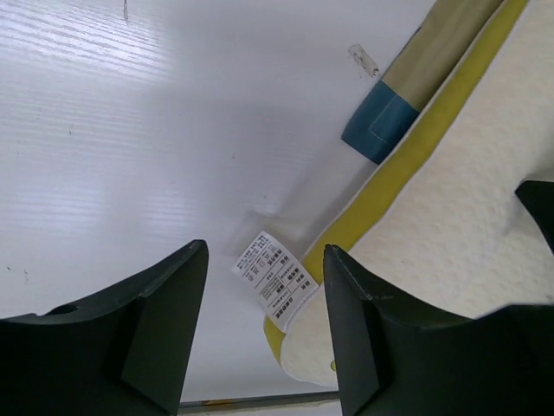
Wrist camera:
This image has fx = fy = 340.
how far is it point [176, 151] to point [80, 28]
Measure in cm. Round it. The direct distance between point [176, 151] and point [80, 28] works out to 10 cm.
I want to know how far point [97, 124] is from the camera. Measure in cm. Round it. Relative to the camera, point [97, 124] sits at a depth of 24 cm.
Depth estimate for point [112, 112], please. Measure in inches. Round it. In this image, the depth of point [112, 112] is roughly 9 in.
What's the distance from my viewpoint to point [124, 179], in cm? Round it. Point [124, 179] has a depth from the camera of 26 cm.
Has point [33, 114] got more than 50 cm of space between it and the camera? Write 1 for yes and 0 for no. 0
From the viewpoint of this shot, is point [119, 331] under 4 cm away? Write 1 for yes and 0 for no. 0
